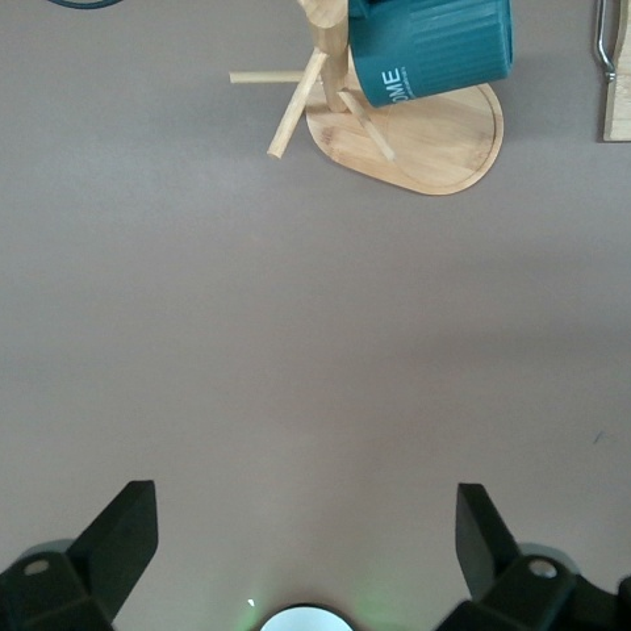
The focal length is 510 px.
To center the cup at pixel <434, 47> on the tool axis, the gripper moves 7 cm right and 22 cm up.
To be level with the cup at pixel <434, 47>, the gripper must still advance 18 cm.
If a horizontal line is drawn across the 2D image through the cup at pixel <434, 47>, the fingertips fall below it.
